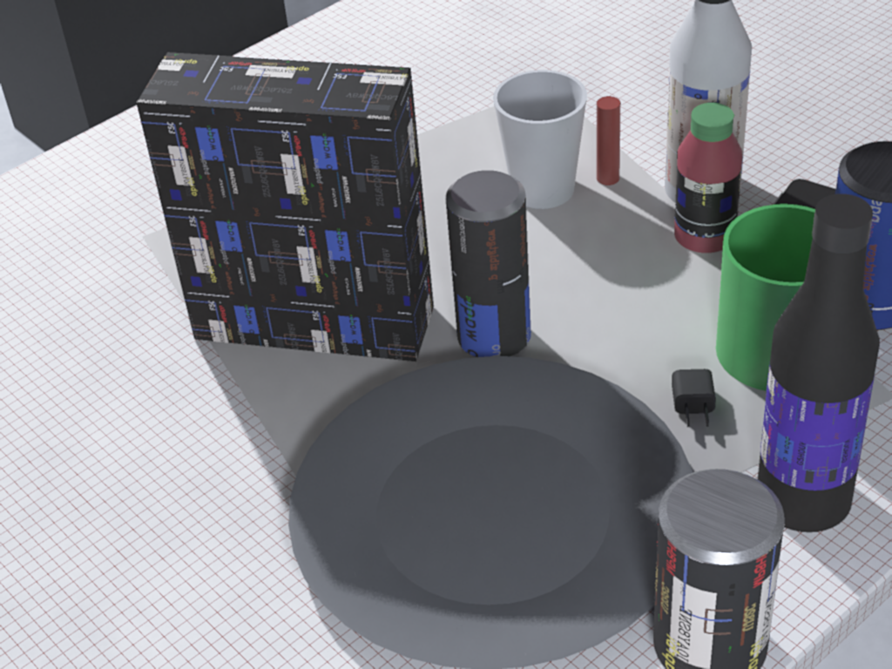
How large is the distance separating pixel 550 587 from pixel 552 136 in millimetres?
373

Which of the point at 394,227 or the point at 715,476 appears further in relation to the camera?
the point at 394,227

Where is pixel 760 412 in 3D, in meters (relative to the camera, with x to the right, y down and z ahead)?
(0.212, 0.052, 1.028)

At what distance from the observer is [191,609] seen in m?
0.94

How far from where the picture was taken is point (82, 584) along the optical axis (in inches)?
37.78

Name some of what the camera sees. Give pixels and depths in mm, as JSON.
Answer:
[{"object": "cylinder", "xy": [608, 140], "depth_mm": 1189}, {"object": "box", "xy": [293, 201], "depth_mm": 1006}]

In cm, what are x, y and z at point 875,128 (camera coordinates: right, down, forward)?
(35.2, -16.9, 125.2)

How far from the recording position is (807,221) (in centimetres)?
103.5

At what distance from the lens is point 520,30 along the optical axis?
54.94 inches

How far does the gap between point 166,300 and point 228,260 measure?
4.62 inches

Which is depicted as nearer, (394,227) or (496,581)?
(496,581)

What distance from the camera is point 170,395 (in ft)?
3.54

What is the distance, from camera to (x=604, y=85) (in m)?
1.32

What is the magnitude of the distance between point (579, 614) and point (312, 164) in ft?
1.08

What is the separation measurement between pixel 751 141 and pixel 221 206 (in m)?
0.47

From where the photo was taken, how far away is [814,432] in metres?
0.89

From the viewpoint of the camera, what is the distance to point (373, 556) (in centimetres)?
95.2

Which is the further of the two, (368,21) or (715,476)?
(368,21)
